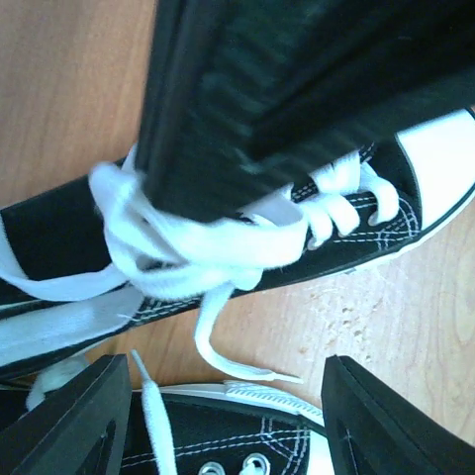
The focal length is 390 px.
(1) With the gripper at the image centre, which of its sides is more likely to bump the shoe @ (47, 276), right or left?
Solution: Left.
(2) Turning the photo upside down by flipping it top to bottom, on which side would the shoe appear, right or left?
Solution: Left.
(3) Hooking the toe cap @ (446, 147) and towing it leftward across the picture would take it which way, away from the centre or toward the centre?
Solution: Toward the centre.
